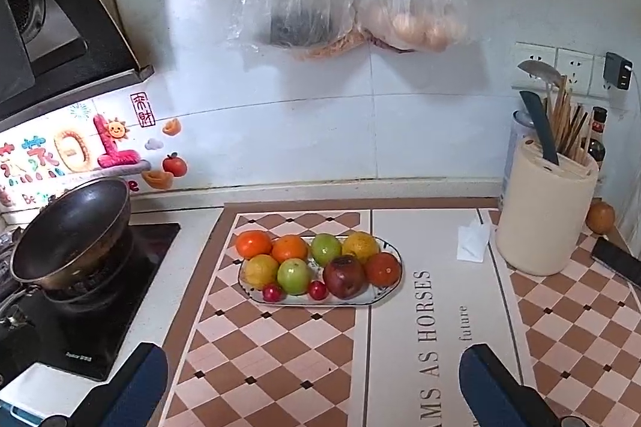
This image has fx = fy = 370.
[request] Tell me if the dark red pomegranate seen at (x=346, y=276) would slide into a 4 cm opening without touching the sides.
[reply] No
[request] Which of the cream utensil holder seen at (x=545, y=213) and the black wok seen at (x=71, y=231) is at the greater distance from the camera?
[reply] The black wok
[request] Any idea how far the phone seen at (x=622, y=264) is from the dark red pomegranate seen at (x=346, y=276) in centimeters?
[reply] 55.3 cm
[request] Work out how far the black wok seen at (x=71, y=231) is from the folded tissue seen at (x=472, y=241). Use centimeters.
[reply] 84.8 cm
